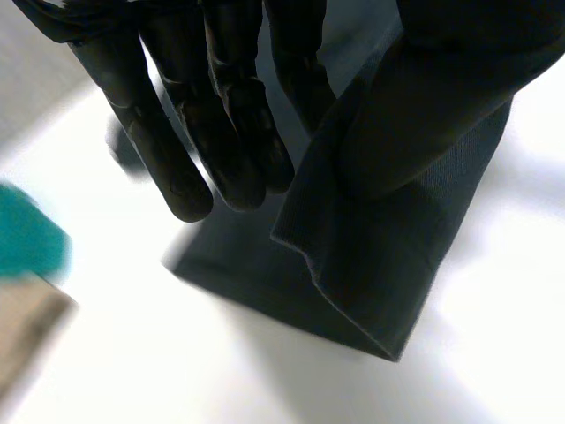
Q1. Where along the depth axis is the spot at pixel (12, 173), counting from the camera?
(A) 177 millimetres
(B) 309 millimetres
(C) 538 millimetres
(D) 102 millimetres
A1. (C)

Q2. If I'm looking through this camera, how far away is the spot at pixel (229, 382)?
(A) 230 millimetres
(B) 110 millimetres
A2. (A)

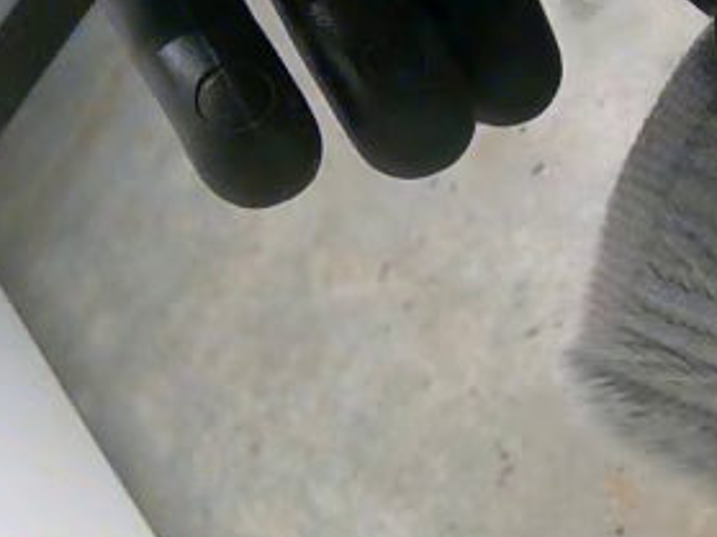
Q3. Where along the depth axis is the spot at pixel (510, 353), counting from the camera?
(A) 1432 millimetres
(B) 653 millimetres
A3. (B)

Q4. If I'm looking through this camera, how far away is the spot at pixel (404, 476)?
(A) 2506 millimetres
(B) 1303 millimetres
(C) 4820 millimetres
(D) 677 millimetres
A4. (D)

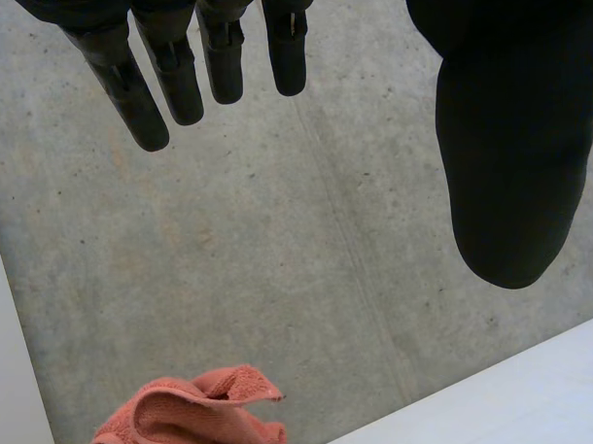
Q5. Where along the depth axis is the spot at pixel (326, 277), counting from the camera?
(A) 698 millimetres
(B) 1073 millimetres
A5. (A)

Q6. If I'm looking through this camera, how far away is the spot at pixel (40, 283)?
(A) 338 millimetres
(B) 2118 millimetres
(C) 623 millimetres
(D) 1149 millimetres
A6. (C)

